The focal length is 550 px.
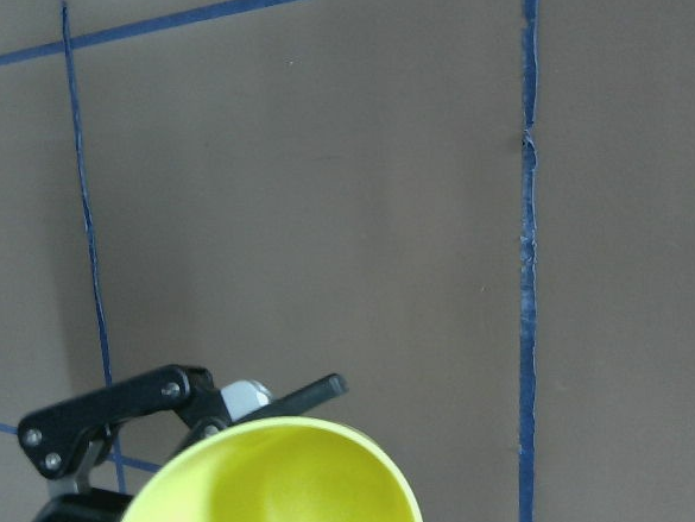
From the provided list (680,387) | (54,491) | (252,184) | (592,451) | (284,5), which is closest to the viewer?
(54,491)

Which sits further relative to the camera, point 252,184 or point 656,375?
point 252,184

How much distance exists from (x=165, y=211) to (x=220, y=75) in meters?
0.12

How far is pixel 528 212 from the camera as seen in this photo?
33.6 centimetres

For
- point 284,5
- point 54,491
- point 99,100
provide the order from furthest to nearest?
point 99,100, point 284,5, point 54,491

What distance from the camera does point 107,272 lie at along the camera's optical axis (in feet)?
1.70

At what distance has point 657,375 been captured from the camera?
317mm

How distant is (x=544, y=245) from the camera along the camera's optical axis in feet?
1.10

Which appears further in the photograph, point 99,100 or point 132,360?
point 132,360

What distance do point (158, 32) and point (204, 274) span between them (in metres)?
0.20

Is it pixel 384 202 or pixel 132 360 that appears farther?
pixel 132 360

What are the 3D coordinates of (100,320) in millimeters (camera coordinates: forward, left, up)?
(531, 236, -57)

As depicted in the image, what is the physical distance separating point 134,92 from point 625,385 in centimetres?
43.1

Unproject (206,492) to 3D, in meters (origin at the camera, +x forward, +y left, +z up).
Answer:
(0.181, 0.046, -0.076)

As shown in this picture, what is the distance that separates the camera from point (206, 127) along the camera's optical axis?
437 millimetres

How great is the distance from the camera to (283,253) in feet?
1.39

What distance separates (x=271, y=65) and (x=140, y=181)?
0.16m

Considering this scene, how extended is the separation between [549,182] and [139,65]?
0.34 metres

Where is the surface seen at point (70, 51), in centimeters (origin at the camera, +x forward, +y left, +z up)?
(49.1, 24.5, 18.5)

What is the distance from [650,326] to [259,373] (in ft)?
0.95

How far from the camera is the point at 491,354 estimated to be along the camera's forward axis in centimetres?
36.1

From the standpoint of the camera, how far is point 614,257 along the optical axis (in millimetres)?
317

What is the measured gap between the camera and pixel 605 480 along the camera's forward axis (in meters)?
0.34
